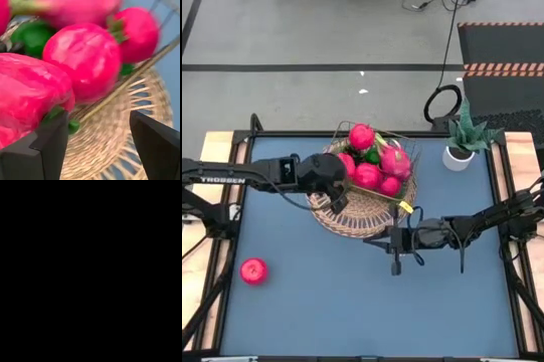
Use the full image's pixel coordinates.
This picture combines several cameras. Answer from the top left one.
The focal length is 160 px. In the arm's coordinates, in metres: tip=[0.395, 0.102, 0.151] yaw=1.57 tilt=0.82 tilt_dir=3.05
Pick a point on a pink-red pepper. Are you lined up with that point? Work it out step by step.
Pink-red pepper: pixel (3, 100)
Spot straight below the gripper: (82, 148)
Offset right in the image ≈ -0.061 m
Offset up in the image ≈ 0.008 m
Image right, in the arm's axes = (cos(yaw), sin(yaw)) = (cos(1.57), sin(1.57)) = (0.001, 1.000)
Image up, in the arm's axes = (-sin(yaw), cos(yaw)) = (-1.000, 0.001)
Move = offset right × image right + offset up × image up = -0.061 × (0.001, 1.000) + 0.008 × (-1.000, 0.001) = (-0.008, -0.061) m
New position = tip + move = (0.395, 0.102) + (-0.008, -0.061) = (0.387, 0.041) m
Length of the move = √((-0.008)² + (-0.061)²) = 0.062 m
Lined up (within 0.02 m)? 0.062 ≥ 0.02, so no
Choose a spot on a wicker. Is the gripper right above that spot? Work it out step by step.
Wicker: pixel (123, 125)
Spot straight below the gripper: (82, 148)
Offset right in the image ≈ 0.065 m
Offset up in the image ≈ 0.035 m
Image right, in the arm's axes = (cos(yaw), sin(yaw)) = (cos(1.57), sin(1.57)) = (0.001, 1.000)
Image up, in the arm's axes = (-sin(yaw), cos(yaw)) = (-1.000, 0.001)
Move = offset right × image right + offset up × image up = 0.065 × (0.001, 1.000) + 0.035 × (-1.000, 0.001) = (-0.035, 0.065) m
New position = tip + move = (0.395, 0.102) + (-0.035, 0.065) = (0.360, 0.167) m
Length of the move = √((-0.035)² + 0.065²) = 0.074 m
Lined up (within 0.02 m)? 0.074 ≥ 0.02, so no
